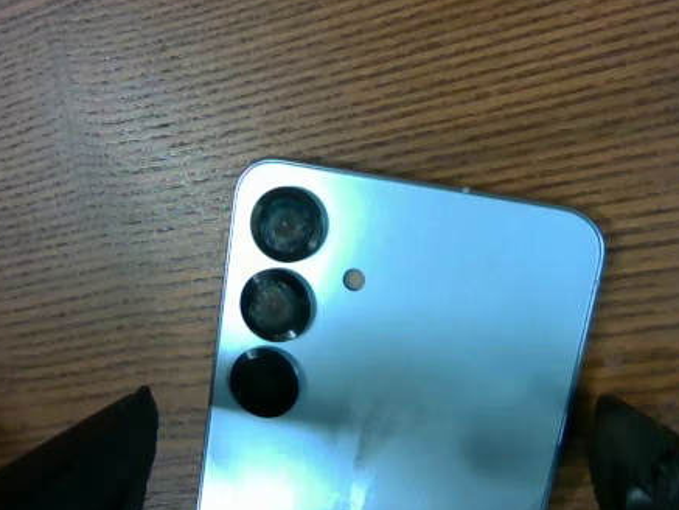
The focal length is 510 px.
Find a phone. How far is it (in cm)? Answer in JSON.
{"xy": [410, 289], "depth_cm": 9.4}
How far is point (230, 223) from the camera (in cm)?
10.9
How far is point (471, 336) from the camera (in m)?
0.09
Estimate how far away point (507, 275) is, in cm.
9.2
